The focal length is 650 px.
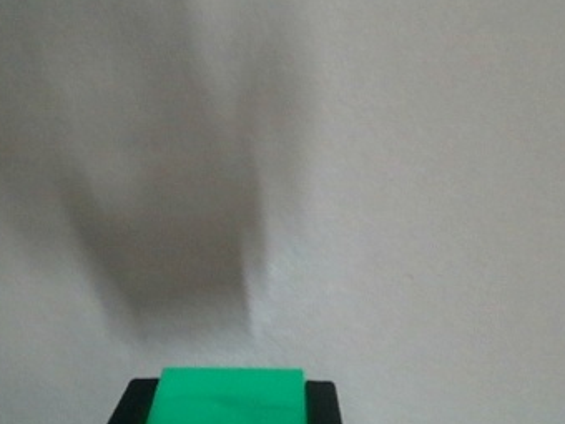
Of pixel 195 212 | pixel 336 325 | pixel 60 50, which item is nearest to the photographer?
pixel 60 50

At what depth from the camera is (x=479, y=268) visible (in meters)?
0.208

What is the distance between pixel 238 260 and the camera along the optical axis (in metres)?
0.191

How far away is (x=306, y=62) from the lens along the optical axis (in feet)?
0.579

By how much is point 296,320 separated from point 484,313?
6.4cm

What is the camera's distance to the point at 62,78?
166 mm

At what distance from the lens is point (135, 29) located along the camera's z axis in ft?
0.543

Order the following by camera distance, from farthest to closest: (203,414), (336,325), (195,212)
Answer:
1. (336,325)
2. (195,212)
3. (203,414)

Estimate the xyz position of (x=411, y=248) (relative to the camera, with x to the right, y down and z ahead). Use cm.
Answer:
(4.0, 1.1, 20.1)

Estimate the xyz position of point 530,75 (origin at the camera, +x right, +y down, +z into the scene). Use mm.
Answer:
(73, -40, 190)

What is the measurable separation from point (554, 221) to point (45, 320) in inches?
6.32

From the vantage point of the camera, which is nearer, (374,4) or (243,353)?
(374,4)

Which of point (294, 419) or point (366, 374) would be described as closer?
point (294, 419)

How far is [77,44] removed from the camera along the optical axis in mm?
164

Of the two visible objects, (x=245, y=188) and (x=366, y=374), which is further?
(x=366, y=374)

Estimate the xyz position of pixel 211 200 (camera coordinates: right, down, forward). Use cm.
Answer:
(-2.0, -0.3, 18.4)

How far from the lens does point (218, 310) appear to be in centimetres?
19.5

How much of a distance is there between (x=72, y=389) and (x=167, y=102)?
9.2 centimetres

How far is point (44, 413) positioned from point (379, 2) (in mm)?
156

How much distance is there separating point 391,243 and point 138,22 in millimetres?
98

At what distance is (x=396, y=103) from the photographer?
18.5cm

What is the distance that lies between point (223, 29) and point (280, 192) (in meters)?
0.048

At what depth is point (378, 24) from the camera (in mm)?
177
